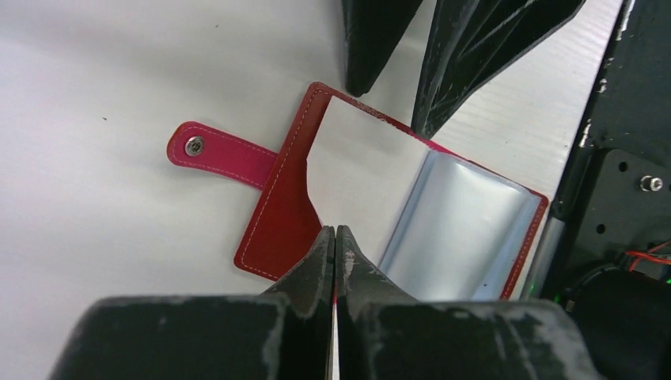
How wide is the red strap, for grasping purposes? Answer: 0.8 inches
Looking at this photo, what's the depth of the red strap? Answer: 7.0 inches
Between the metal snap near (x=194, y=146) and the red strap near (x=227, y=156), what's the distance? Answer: 0.7 inches
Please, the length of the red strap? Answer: 2.0 inches
